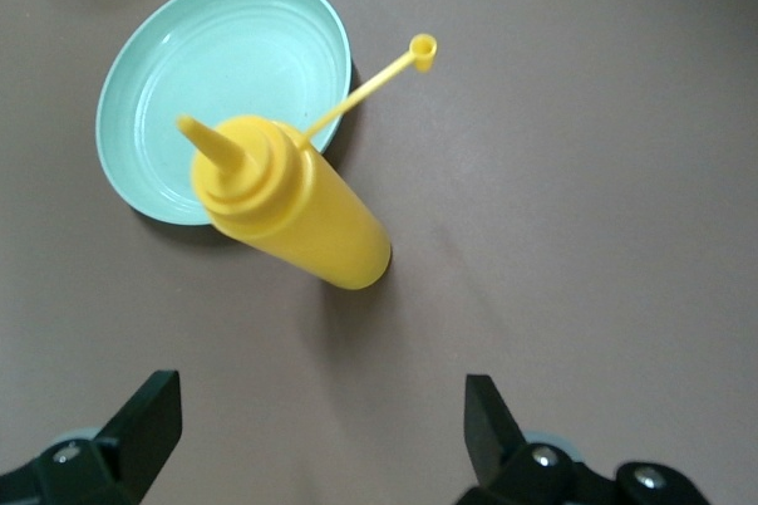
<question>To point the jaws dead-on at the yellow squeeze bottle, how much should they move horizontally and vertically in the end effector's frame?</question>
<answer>0.8 inches to the left, 2.6 inches up.</answer>
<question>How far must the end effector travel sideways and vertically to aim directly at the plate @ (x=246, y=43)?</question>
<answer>2.9 inches to the left, 6.3 inches up.</answer>
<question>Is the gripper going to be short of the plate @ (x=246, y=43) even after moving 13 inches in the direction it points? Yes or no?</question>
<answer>No.</answer>
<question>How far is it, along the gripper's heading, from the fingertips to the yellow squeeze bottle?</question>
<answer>0.3 inches.</answer>
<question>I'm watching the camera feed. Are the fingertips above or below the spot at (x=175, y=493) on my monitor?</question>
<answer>Above.</answer>
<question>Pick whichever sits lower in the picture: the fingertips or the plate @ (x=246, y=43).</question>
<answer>The fingertips.</answer>
